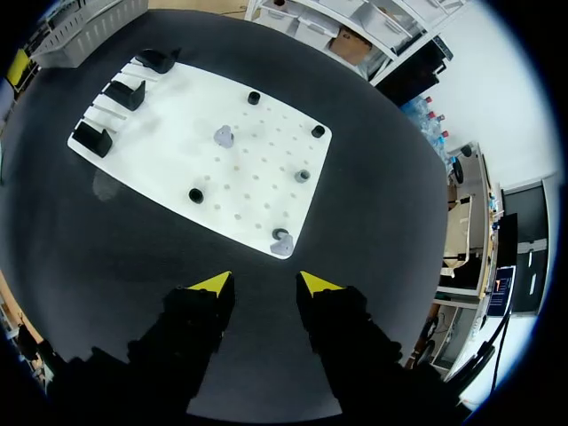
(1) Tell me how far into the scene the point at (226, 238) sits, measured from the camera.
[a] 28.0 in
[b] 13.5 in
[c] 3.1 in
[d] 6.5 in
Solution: d
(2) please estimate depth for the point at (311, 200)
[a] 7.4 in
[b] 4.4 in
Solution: a
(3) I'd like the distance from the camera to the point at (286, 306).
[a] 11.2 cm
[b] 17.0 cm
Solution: b
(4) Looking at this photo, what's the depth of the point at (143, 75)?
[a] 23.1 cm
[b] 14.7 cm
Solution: b
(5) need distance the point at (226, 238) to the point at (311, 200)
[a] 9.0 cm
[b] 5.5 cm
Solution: a
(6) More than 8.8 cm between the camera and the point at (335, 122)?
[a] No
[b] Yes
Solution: b
